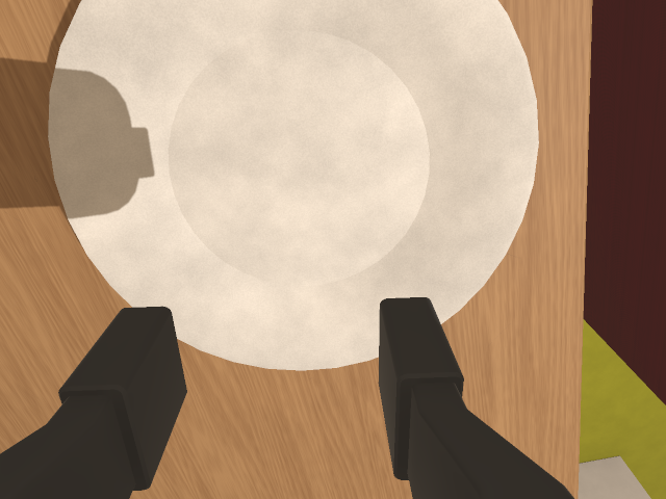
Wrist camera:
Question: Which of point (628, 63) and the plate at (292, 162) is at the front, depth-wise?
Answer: I'd say the plate at (292, 162).

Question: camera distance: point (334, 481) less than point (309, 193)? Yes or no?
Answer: no

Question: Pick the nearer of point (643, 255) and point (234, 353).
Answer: The nearer one is point (234, 353).

